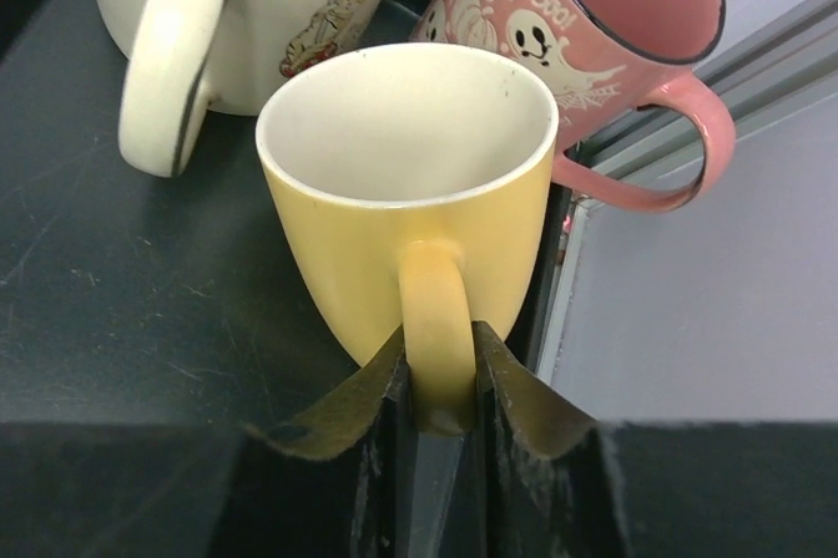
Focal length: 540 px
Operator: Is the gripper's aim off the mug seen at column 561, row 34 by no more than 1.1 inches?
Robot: No
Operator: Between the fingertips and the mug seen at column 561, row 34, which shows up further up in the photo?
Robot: The mug seen at column 561, row 34 is further up in the photo.
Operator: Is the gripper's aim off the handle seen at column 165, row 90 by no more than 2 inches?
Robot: No
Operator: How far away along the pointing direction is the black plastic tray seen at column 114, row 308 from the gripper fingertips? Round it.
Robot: About 1 inch, forward only.
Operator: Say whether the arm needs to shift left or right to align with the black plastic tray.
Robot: The answer is left.
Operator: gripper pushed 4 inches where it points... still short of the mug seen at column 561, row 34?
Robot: No
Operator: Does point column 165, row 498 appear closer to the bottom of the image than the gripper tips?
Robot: Yes.
